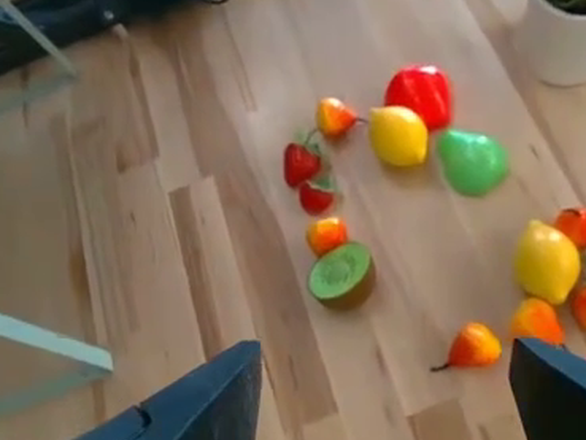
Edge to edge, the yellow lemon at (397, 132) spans 4 centimetres.
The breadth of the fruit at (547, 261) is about 4 centimetres.
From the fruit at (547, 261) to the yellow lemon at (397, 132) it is 15 centimetres.
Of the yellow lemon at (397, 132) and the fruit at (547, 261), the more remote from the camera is the yellow lemon.
